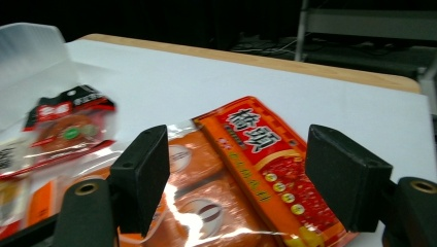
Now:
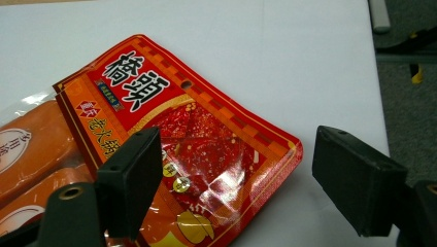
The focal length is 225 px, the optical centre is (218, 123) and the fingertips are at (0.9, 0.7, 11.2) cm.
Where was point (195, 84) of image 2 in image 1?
[299, 144]
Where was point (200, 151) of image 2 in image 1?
[308, 191]
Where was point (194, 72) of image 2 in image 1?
[297, 135]
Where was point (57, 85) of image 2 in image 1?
[193, 120]
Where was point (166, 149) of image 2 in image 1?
[282, 184]
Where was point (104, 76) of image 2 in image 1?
[228, 122]
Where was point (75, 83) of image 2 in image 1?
[209, 122]
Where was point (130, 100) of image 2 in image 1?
[251, 144]
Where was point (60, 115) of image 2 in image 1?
[206, 143]
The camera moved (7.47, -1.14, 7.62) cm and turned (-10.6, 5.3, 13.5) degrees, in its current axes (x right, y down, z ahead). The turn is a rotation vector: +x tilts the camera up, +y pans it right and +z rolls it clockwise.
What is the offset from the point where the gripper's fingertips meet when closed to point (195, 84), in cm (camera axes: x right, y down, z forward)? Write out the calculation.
In image 1: (299, 144)
Lens distortion: small
Without the rotation = (299, 144) rotated by (10.6, -5.3, -13.5) degrees = (275, 86)
Shift in x = 275 − 195 = 80 px
Pixels from centre = 275 − 218 = 57 px
Depth = (focal length × move right − pixels from centre × move ahead) / shift = (225 × 7.47 − 57 × 7.62) / 80 = (1680.75 − 434.34) / 80 = 1246.41 / 80 = 15.6 cm
Right of the camera = (x − centre x) × depth / focal length = (195 − 218) × 15.6 / 225 = -1.6 cm
Down from the camera = (y − centre y) × depth / focal length = (84 − 123) × 15.6 / 225 = -2.7 cm
From the fingertips = (right, down, depth) − fingertips = (-1.6, -2.7, 15.6) − (0.9, 0.7, 11.2) = (-2.5, -3.4, 4.4) cm
If I closed now, would that point be between the fingertips? no
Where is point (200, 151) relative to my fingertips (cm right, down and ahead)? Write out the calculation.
In image 1: (308, 191)
Lens distortion: small
Without the rotation = (308, 191) rotated by (10.6, -5.3, -13.5) degrees = (290, 128)
Shift in x = 290 − 200 = 90 px
Pixels from centre = 290 − 218 = 72 px
Depth = (focal length × move right − pixels from centre × move ahead) / shift = (225 × 7.47 − 72 × 7.62) / 90 = (1680.75 − 548.64) / 90 = 1132.11 / 90 = 12.6 cm
Right of the camera = (x − centre x) × depth / focal length = (200 − 218) × 12.6 / 225 = -1.0 cm
Down from the camera = (y − centre y) × depth / focal length = (151 − 123) × 12.6 / 225 = 1.6 cm
From the fingertips = (right, down, depth) − fingertips = (-1.0, 1.6, 12.6) − (0.9, 0.7, 11.2) = (-1.9, 0.9, 1.4) cm
If I closed now, would that point be between the fingertips? maybe
